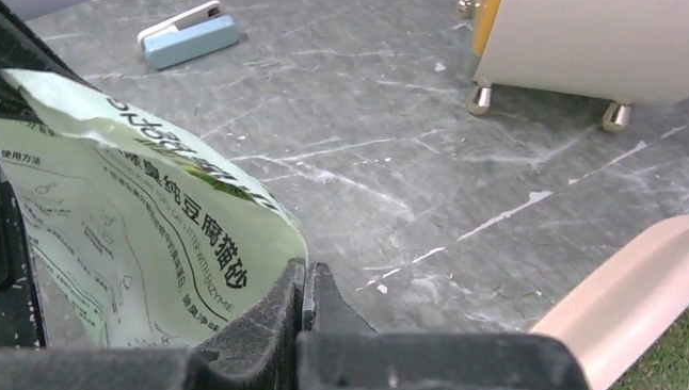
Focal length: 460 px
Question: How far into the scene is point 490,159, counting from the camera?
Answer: Looks like 43.5 centimeters.

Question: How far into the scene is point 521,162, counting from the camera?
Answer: Looks like 43.2 centimeters.

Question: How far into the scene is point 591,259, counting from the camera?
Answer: Looks like 37.8 centimeters.

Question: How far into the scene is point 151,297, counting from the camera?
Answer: Looks like 20.6 centimeters.

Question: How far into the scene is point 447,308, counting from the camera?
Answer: Looks like 35.8 centimeters.

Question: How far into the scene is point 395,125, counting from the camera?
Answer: Looks like 46.0 centimeters.

